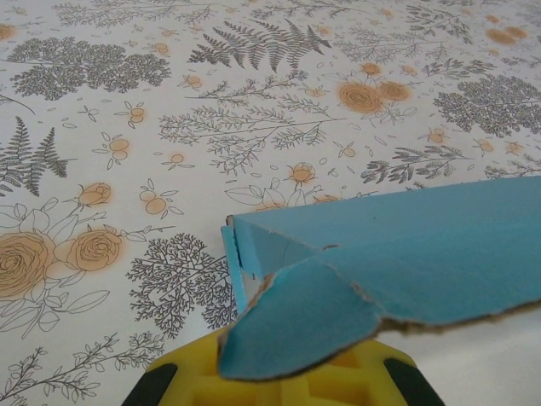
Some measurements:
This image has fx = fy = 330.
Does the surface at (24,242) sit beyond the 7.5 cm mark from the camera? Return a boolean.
true
